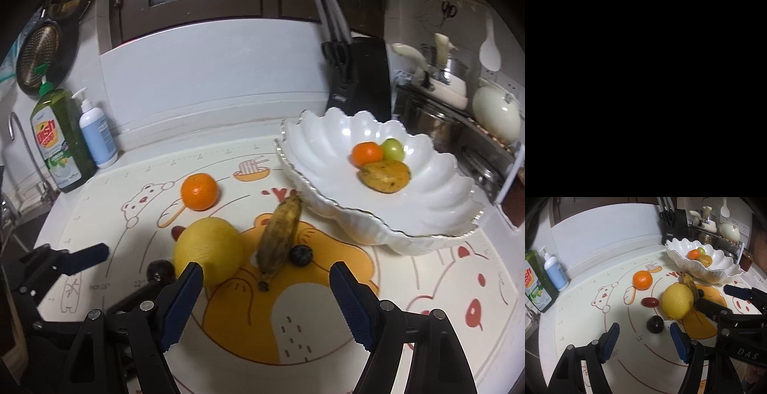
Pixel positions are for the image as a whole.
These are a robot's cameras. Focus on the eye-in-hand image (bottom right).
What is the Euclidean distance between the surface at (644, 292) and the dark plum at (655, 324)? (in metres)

Straight line: 0.094 m.

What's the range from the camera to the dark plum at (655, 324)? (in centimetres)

Somewhere near 13.5 cm.

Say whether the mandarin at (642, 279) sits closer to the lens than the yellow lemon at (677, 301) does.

No.

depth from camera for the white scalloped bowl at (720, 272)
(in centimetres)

I'd estimate 14.4 cm.

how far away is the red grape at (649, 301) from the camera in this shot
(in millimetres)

173 mm from the camera.

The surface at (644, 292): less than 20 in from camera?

Yes.

